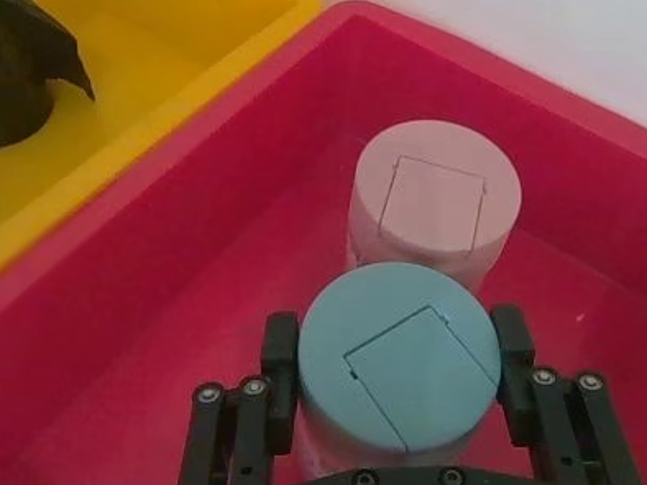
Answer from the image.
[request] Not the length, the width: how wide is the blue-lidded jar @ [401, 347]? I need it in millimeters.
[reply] 51 millimetres
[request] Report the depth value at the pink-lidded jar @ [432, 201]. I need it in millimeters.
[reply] 185 millimetres
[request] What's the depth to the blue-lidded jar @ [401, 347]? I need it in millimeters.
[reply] 163 millimetres
